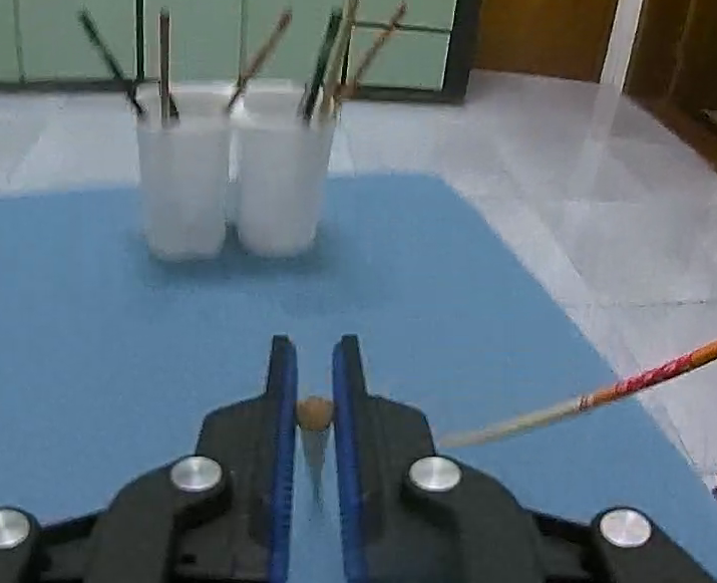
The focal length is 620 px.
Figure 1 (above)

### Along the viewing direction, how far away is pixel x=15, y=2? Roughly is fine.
1.8 metres.

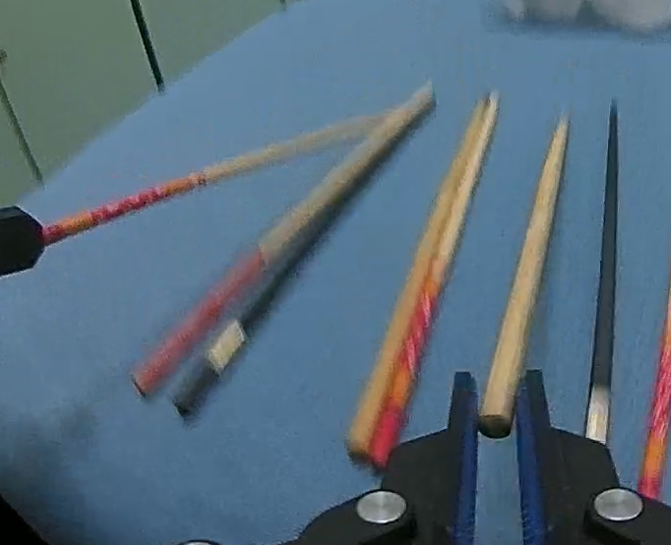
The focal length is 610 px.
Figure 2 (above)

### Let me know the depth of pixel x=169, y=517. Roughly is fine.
0.2 metres.

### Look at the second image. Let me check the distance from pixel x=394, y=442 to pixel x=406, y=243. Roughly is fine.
0.1 metres.

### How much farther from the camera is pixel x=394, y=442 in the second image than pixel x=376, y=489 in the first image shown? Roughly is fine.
0.1 metres.

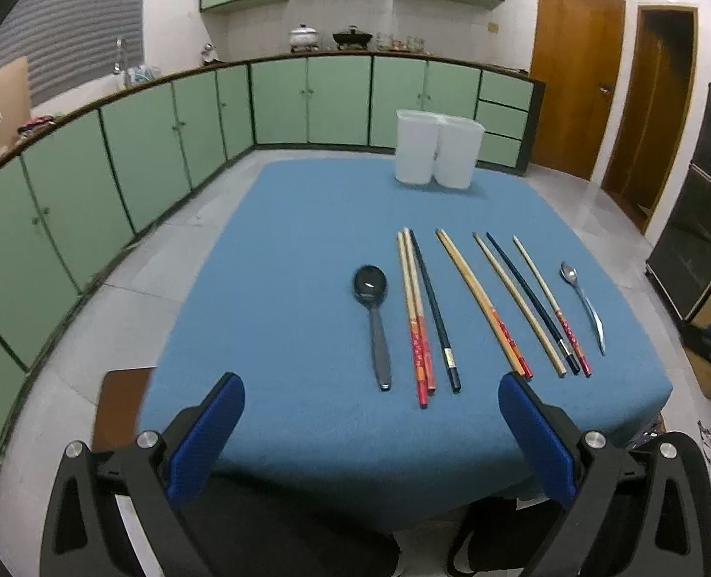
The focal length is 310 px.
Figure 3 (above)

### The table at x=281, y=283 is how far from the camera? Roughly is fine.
0.3 metres.

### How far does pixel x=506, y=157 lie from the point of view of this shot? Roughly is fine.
1.9 metres.

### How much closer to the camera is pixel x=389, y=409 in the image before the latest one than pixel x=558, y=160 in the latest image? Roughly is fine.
2.1 metres.

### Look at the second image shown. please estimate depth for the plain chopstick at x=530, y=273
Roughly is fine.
0.2 metres.

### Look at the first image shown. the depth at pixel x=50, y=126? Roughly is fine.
1.8 metres.

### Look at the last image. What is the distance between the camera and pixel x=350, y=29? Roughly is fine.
1.7 metres.

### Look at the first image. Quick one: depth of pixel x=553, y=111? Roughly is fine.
2.4 metres.

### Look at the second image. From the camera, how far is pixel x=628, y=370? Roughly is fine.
0.2 metres.

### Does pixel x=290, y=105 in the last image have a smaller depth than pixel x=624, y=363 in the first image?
No.

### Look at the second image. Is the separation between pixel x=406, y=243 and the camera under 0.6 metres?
Yes.

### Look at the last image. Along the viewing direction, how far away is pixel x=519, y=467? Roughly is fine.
0.2 metres.

